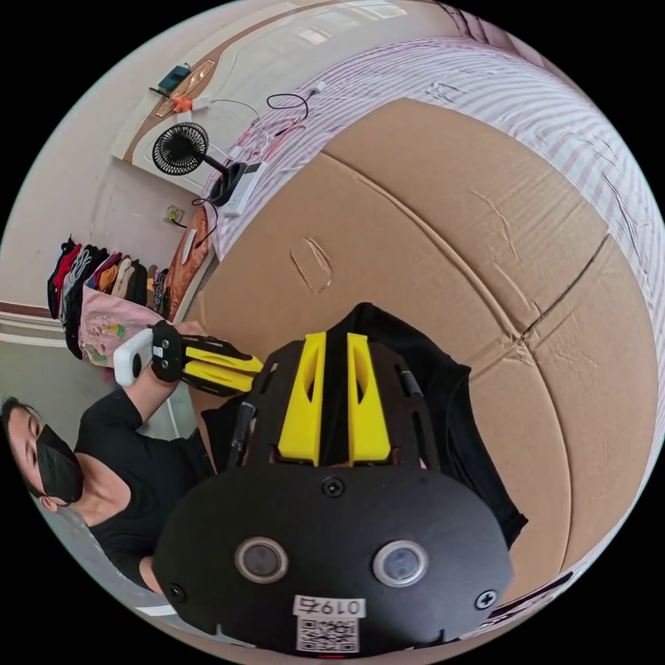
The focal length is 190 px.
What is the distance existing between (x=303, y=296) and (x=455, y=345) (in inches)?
11.16

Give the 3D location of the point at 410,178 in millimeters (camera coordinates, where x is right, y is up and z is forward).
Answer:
(143, 294, 276)

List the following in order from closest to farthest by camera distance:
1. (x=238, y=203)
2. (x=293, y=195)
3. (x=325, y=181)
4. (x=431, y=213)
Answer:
(x=431, y=213) → (x=325, y=181) → (x=293, y=195) → (x=238, y=203)

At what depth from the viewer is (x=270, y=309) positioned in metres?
0.420

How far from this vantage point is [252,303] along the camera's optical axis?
1.497 feet

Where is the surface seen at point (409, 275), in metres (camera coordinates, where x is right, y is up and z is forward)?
(0.116, 0.093, 0.278)

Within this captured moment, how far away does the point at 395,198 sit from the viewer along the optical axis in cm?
29.2

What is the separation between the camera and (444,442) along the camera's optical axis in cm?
21.8

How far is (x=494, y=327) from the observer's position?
0.210m

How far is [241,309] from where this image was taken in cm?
47.9

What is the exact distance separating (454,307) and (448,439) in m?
0.184

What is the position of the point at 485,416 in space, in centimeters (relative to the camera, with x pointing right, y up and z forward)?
(20.8, -11.1, 20.5)

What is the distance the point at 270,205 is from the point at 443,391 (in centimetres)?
61.8

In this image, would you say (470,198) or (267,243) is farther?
(267,243)

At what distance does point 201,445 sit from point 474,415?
0.953 metres

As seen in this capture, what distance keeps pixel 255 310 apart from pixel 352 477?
458 millimetres

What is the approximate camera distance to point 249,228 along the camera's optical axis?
0.515m

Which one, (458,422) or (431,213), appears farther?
(431,213)

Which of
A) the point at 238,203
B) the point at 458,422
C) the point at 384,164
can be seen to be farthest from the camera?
the point at 238,203

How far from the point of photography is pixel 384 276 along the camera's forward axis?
0.297 meters

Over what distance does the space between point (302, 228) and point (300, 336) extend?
0.247 m

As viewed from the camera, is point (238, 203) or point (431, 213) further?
point (238, 203)

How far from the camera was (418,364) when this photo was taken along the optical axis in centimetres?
24.9
